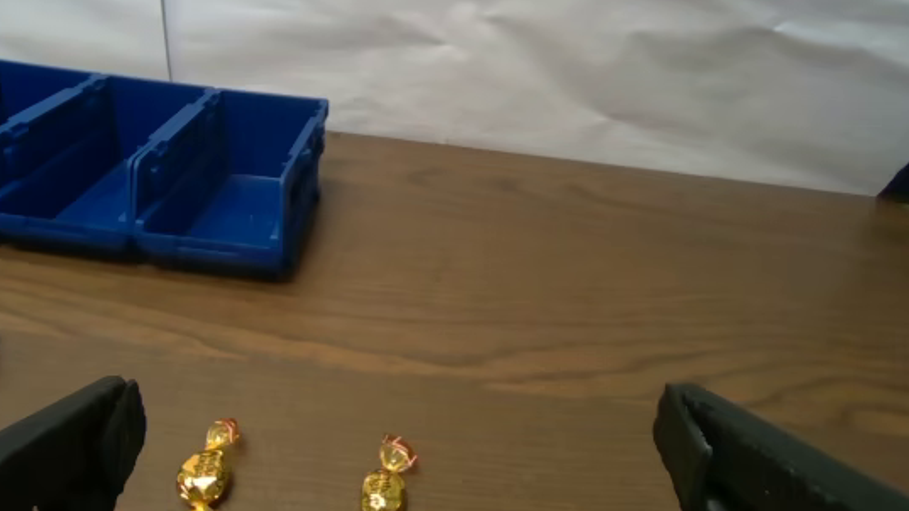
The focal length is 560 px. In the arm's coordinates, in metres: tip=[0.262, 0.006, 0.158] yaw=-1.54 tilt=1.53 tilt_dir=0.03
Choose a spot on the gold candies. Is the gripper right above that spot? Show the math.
Gold candies: pixel (203, 471)
Where the gripper would land: below the image
Offset right in the image ≈ -0.077 m
Offset up in the image ≈ 0.082 m
Image right, in the arm's axes = (cos(yaw), sin(yaw)) = (cos(-1.54), sin(-1.54)) = (0.031, -1.000)
Image up, in the arm's axes = (-sin(yaw), cos(yaw)) = (1.000, 0.031)
Move = offset right × image right + offset up × image up = -0.077 × (0.031, -1.000) + 0.082 × (1.000, 0.031) = (0.080, 0.080) m
Goal = tip + move = (0.262, 0.006) + (0.080, 0.080) = (0.342, 0.086) m
Length of the move = √(0.080² + 0.080²) = 0.113 m
Lined up (within 0.02 m)? 0.113 ≥ 0.02, so no
